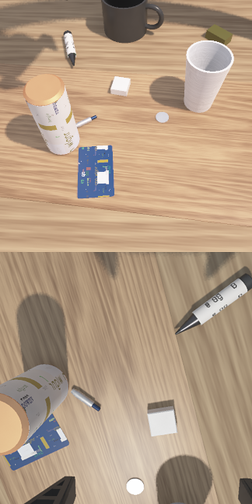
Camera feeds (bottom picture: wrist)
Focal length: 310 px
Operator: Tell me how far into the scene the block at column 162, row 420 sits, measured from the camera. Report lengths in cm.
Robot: 36.0 cm
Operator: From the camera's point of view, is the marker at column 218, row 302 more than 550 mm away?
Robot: no
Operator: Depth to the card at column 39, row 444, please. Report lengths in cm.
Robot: 39.3 cm
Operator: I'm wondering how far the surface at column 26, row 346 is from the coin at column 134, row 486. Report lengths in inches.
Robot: 8.6 in
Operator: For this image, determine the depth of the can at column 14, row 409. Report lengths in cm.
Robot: 24.2 cm
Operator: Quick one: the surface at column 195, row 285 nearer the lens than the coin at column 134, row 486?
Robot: yes
